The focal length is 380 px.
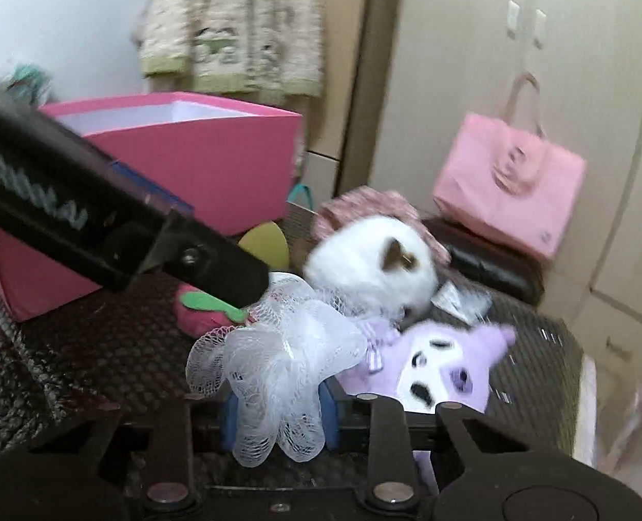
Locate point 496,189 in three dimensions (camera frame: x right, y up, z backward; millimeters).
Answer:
(397, 165, -792)

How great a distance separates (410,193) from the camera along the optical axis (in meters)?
1.044

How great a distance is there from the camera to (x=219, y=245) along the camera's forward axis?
11.3cm

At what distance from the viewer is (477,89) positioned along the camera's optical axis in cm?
85.0

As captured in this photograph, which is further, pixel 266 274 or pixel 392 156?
pixel 392 156

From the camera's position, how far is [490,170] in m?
0.802

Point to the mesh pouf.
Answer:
[280,351]

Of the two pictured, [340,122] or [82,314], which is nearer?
[82,314]

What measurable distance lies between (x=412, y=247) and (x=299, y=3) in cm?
108.5

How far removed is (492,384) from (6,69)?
1.527 metres

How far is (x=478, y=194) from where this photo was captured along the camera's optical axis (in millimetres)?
810

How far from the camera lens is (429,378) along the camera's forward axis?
161 mm

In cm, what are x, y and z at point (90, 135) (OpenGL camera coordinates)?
(-13.3, 7.8, -18.9)

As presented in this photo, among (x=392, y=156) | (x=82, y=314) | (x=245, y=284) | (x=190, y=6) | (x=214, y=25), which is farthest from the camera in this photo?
(x=392, y=156)

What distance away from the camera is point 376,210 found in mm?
277

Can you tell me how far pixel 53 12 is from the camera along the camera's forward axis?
3.023 feet

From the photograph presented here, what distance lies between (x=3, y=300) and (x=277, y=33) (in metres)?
1.097

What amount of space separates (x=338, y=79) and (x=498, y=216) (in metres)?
0.705
